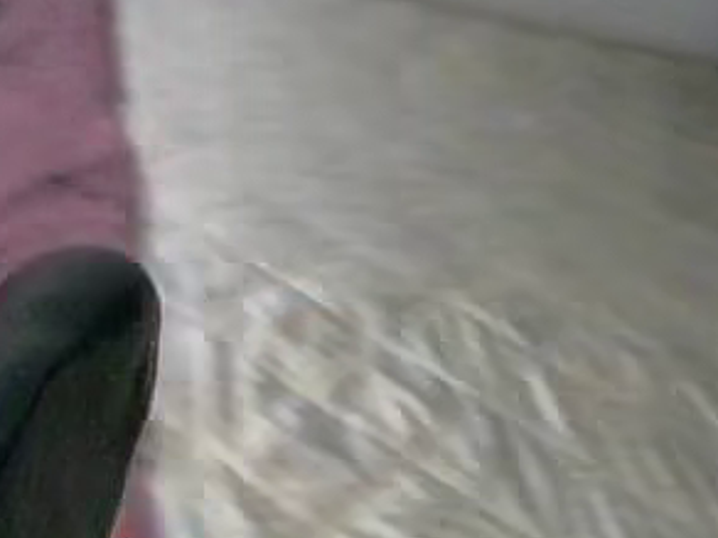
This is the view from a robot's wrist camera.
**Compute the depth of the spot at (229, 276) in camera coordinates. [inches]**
30.5

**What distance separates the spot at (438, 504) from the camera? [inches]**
24.6

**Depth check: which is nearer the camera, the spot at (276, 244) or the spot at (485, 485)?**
spot at (485, 485)

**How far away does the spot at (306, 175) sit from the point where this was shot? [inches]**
37.1

